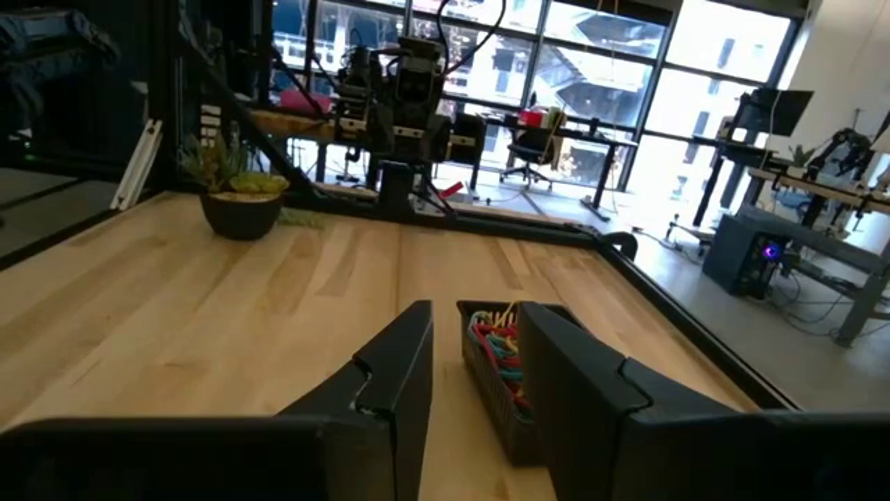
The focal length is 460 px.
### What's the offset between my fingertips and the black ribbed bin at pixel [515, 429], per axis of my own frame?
3.7 cm to the right, 16.2 cm down, 14.3 cm forward

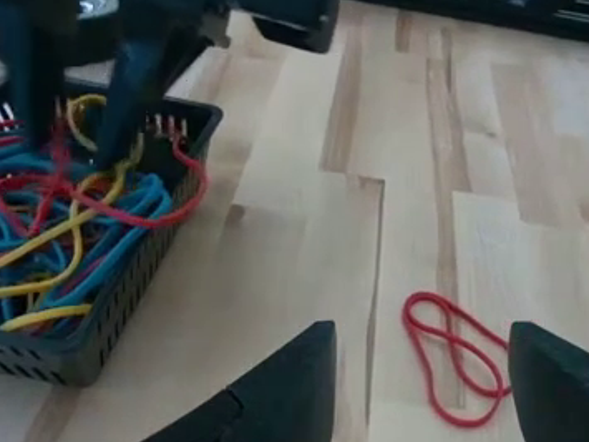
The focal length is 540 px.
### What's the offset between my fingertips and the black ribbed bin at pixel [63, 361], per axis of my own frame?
11.9 cm to the left, 4.4 cm down, 6.5 cm forward

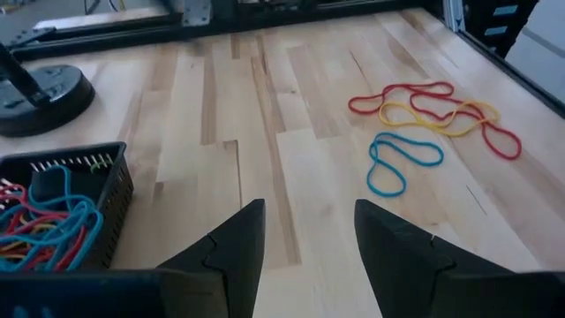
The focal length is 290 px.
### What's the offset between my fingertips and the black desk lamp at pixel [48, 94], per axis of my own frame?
31.5 cm to the left, 1.3 cm up, 27.3 cm forward

